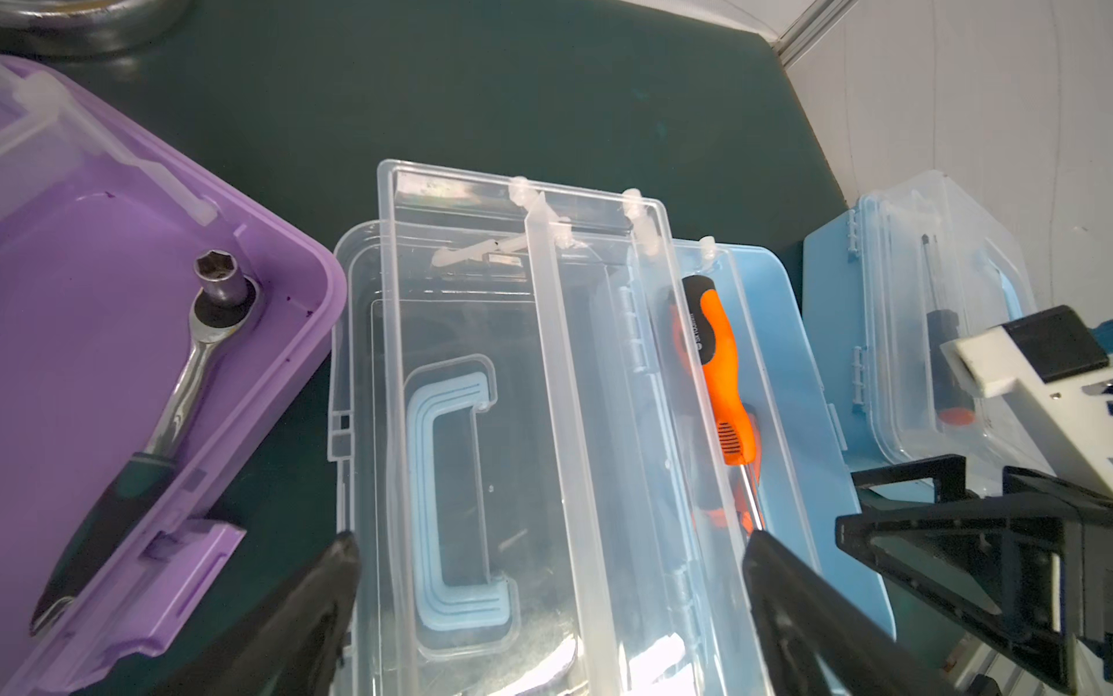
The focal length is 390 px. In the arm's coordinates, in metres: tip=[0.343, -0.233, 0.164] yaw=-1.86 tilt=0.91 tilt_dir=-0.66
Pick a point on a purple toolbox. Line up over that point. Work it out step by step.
Purple toolbox: pixel (113, 211)
Spot straight below the gripper: (445, 523)
Error right in the image ≈ -0.183 m
Error up in the image ≈ 0.144 m
Image right, in the arm's axes = (cos(yaw), sin(yaw)) = (cos(-1.86), sin(-1.86)) = (-0.285, -0.958)
Image up, in the arm's axes = (-sin(yaw), cos(yaw)) = (0.958, -0.285)
Move = error right * image right + error up * image up = -0.183 * (-0.285, -0.958) + 0.144 * (0.958, -0.285) = (0.190, 0.134) m
Target = tip + move = (0.343, -0.233) + (0.190, 0.134) = (0.533, -0.099) m
Length of the move = sqrt(0.190^2 + 0.134^2) = 0.232 m
Lined up already (within 0.02 m)? 0.232 >= 0.02, so no
